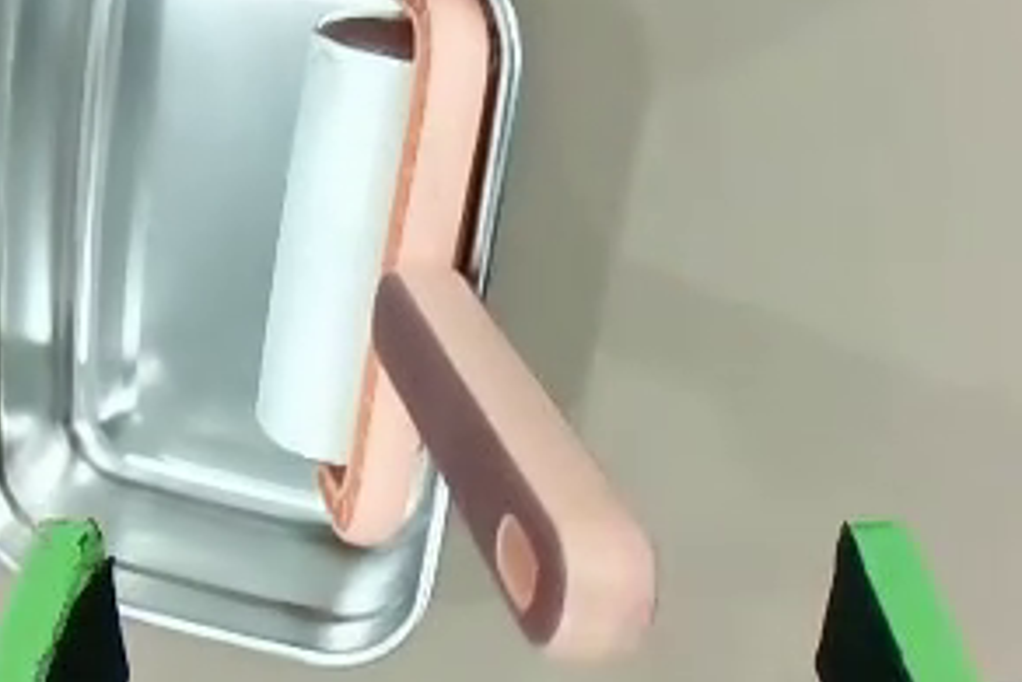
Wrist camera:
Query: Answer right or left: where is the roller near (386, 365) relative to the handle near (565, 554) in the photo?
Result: left
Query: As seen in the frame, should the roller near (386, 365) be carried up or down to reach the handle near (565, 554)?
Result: down
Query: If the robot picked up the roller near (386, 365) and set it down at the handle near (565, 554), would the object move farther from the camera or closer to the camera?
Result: closer
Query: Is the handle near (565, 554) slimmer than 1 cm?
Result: no
